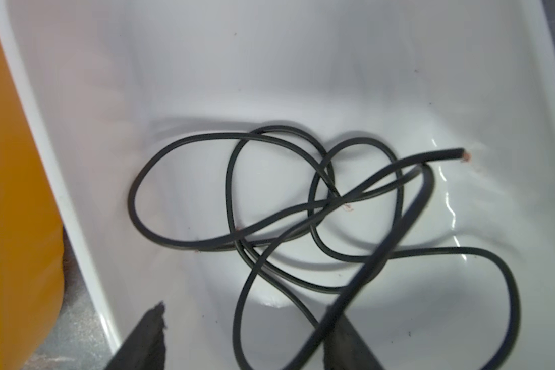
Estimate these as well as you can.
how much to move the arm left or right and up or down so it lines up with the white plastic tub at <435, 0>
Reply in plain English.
Go 7.9cm right and 7.1cm up.
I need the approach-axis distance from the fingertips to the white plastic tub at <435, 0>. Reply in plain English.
Roughly 8.2cm ahead of the tips.
